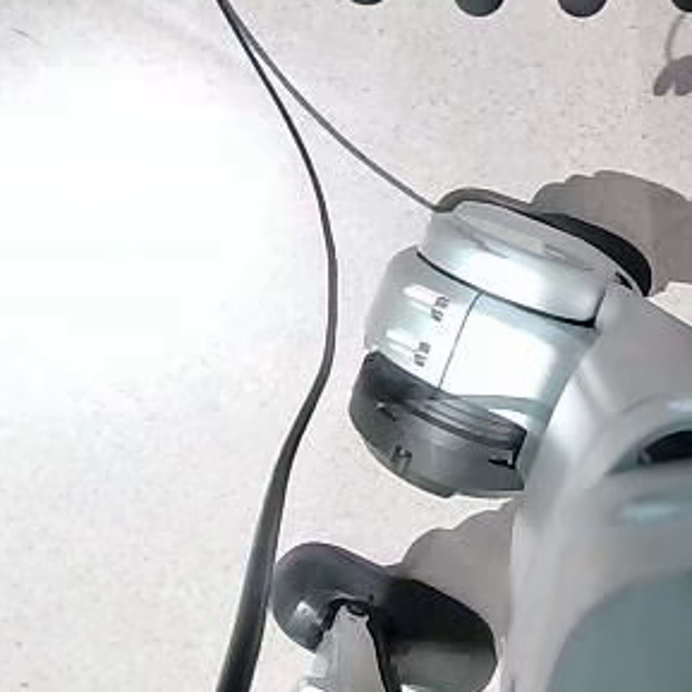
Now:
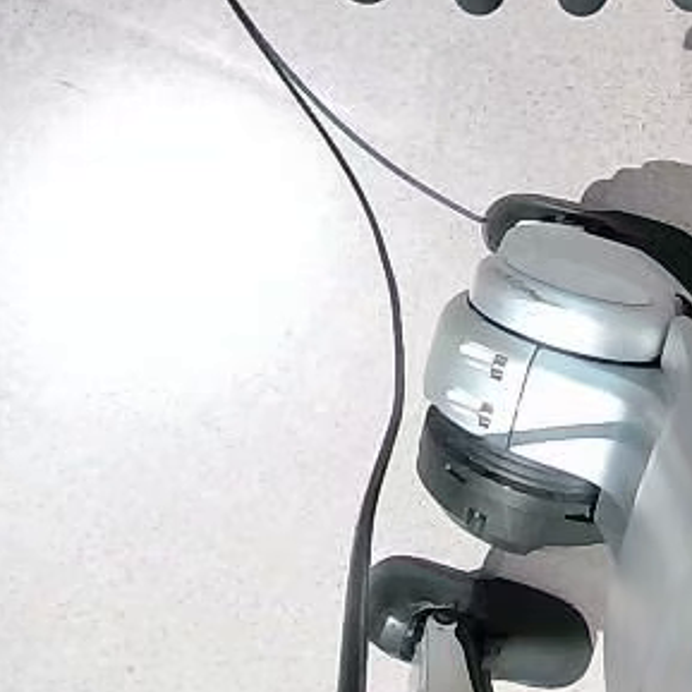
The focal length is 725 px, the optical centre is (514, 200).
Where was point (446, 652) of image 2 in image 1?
[357, 639]
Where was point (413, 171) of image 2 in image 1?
[370, 154]
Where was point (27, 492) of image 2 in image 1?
out of view
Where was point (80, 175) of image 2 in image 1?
[25, 127]
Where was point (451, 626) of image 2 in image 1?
[363, 618]
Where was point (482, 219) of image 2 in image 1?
[434, 207]
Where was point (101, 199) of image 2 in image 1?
[45, 153]
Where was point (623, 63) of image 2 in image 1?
[585, 73]
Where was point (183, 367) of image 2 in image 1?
[110, 332]
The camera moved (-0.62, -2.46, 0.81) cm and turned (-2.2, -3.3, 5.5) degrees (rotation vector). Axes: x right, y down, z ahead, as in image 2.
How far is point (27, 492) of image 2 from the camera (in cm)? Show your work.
In image 1: out of view, so can't triangulate
Depth ≈ 58.4 cm
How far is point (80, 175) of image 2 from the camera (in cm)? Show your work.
In image 1: (25, 127)
Lens distortion: too large to triangulate
Depth ≈ 57.4 cm
